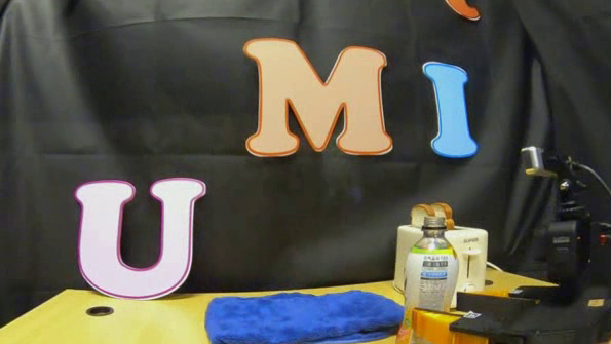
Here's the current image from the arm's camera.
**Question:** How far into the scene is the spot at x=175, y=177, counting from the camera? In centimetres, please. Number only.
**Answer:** 67.7

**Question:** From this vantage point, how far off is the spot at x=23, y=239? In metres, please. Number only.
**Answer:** 0.509

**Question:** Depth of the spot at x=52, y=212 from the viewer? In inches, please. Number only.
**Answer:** 22.5

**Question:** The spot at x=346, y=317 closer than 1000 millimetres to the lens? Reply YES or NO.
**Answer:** YES.

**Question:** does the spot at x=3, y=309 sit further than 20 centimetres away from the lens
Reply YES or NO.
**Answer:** YES.

